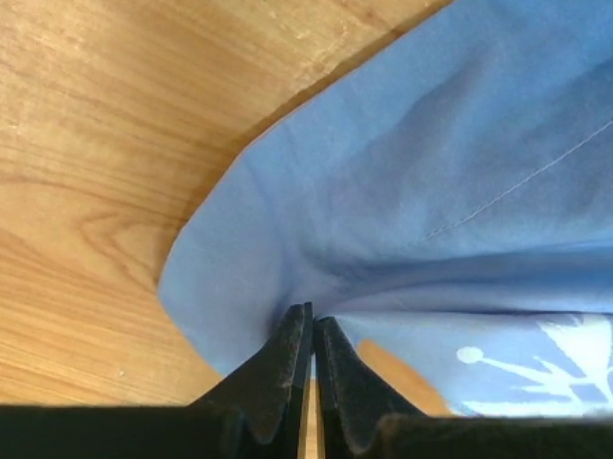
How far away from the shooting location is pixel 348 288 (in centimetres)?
15.6

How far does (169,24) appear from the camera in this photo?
4.96 inches

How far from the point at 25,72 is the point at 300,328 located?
3.38 inches

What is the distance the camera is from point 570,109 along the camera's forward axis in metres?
0.143

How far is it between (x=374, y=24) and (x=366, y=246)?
57 mm

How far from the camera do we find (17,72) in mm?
124

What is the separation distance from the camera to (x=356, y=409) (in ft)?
0.258

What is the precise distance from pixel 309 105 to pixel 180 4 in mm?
38

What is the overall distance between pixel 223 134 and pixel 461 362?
0.105 metres

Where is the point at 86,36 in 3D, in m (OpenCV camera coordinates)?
(-0.049, -0.043, 0.123)

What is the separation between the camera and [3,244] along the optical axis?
0.144 metres

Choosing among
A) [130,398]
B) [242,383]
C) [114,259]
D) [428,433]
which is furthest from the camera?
[130,398]

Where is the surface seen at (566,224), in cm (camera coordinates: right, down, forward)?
(7.2, -0.1, 14.7)

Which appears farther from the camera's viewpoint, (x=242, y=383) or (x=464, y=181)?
(x=464, y=181)

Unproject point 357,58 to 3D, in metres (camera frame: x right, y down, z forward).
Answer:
(0.013, -0.043, 0.139)

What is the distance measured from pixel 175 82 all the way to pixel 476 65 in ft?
0.249

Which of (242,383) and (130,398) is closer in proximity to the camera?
(242,383)

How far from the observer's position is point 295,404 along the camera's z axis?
0.290 ft

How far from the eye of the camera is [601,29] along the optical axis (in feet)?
0.453

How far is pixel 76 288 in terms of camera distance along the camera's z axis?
15.5cm

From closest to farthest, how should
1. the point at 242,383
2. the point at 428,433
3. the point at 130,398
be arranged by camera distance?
the point at 428,433 → the point at 242,383 → the point at 130,398

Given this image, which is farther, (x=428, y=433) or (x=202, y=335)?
(x=202, y=335)
